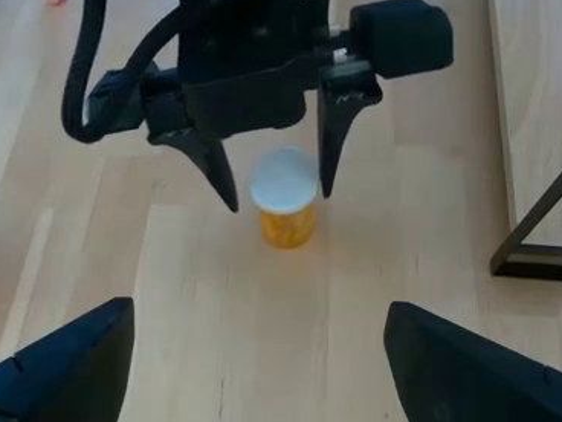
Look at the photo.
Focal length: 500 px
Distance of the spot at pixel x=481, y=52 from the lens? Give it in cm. 44.0
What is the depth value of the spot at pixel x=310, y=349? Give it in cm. 32.6
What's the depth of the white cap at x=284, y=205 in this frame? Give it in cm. 30.5
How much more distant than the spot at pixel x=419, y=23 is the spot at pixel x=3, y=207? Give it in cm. 15.2
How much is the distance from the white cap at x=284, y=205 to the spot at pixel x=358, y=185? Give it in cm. 9.8
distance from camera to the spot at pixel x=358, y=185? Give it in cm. 38.4
